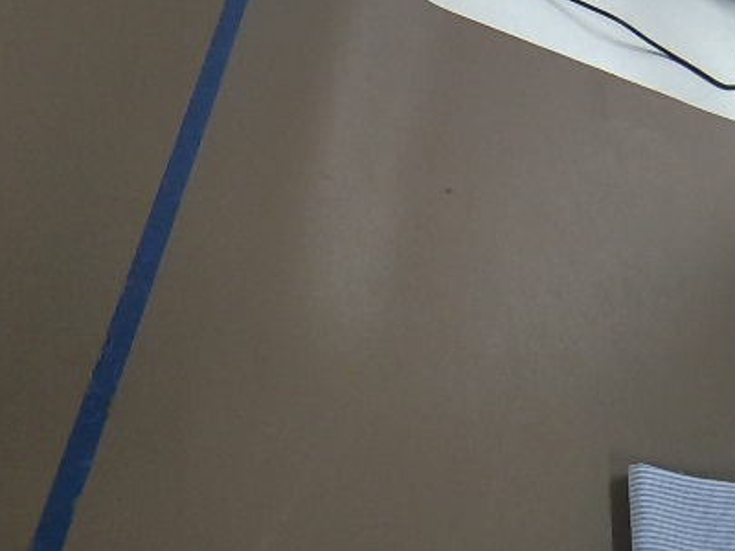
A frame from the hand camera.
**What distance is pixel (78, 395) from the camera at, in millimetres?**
324 millimetres

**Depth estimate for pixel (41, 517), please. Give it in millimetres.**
300 millimetres

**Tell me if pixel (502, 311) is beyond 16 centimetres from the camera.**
yes

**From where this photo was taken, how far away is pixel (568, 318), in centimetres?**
39.9 centimetres

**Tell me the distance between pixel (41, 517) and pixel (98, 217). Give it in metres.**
0.121 metres

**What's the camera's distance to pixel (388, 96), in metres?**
0.432 metres

